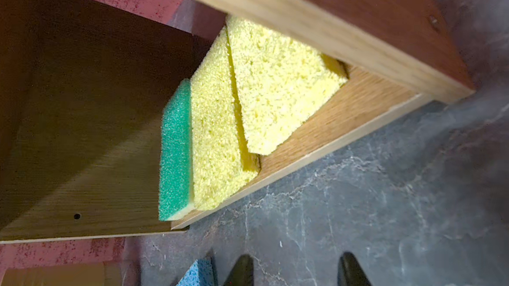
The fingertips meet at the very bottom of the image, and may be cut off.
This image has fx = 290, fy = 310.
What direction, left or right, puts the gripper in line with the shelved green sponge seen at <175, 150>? left
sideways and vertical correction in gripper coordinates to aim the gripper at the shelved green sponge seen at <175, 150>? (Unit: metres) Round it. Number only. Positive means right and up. [-0.10, -0.07]
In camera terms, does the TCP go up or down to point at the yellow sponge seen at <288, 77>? up
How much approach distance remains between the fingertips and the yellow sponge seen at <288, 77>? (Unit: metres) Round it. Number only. 0.09
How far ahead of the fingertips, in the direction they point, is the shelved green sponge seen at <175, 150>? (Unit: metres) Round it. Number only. 0.16
